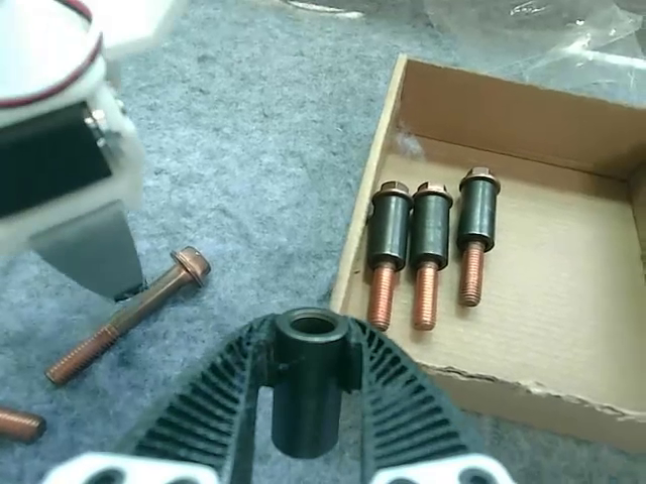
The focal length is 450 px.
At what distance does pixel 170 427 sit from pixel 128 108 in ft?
0.75

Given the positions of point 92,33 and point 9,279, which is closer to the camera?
point 92,33

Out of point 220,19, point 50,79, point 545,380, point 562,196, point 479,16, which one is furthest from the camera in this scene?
point 479,16

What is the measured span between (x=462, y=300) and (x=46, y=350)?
0.578 feet

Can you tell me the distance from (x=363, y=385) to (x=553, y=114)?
0.20 m

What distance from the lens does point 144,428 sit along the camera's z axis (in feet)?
0.26

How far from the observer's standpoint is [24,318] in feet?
0.63

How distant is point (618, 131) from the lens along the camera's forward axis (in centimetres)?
23.3

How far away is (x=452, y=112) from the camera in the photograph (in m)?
0.25

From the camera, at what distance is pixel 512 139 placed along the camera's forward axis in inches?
9.92

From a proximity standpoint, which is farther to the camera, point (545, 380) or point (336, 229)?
point (336, 229)

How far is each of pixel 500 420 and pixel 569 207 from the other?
0.12 meters

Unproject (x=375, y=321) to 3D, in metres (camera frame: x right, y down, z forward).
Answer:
(0.017, 0.033, 0.191)

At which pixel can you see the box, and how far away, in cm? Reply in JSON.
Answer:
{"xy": [364, 202], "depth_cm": 17.3}

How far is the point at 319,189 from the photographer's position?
241 millimetres

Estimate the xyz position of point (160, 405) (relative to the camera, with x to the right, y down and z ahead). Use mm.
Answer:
(-32, 30, 84)

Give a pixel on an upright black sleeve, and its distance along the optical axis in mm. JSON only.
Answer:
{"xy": [304, 389], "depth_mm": 107}

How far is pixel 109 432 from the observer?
171mm

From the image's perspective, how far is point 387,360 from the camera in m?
0.10
